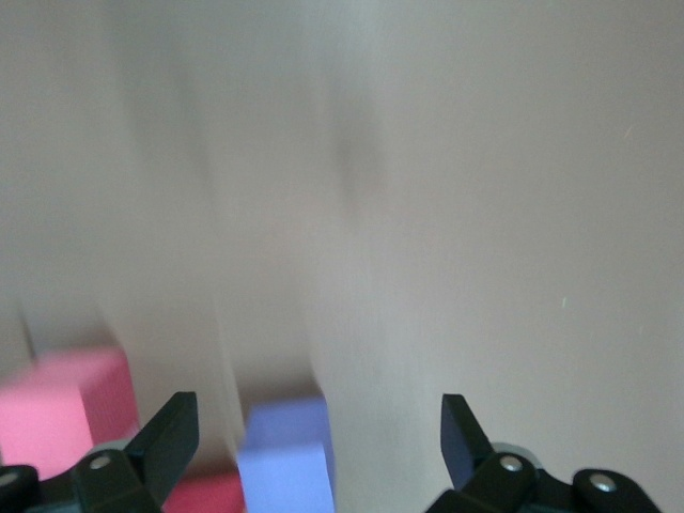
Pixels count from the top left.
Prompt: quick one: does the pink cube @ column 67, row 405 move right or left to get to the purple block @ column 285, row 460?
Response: right

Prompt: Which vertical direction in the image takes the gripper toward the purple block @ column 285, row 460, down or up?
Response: down

